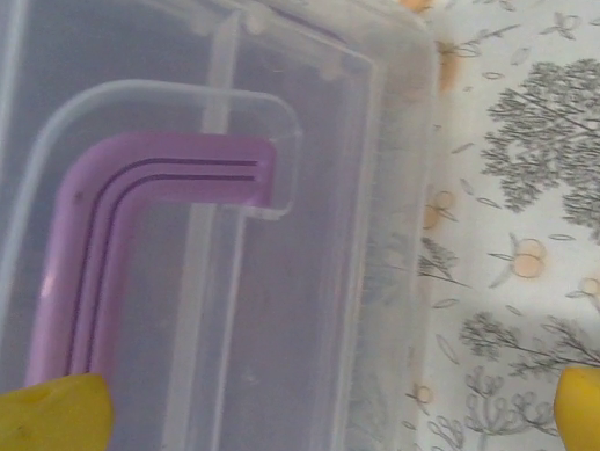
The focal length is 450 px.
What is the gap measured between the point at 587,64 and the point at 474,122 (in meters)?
0.046

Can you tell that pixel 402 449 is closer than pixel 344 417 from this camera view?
Yes

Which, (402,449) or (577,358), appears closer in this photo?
(577,358)

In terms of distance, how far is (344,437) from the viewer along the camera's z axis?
0.708 ft

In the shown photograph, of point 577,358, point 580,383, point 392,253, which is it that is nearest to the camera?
point 580,383

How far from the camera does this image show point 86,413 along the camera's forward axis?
0.088 meters

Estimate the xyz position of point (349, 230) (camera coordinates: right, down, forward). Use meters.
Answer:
(0.024, 0.002, 0.218)

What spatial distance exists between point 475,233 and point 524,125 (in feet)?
0.153

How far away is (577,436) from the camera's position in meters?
0.085

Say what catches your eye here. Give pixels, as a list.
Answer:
- lid [336, 232]
- purple handle [99, 255]

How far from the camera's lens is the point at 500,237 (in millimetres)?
174

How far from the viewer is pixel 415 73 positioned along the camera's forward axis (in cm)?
20.6

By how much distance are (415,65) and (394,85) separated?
0.042 feet

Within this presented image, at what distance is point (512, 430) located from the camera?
0.538 ft

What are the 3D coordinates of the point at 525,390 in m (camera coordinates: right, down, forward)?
(0.083, 0.061, 0.162)

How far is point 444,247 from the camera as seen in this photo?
190 mm

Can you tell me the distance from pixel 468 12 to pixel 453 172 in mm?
72

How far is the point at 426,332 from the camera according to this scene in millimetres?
191
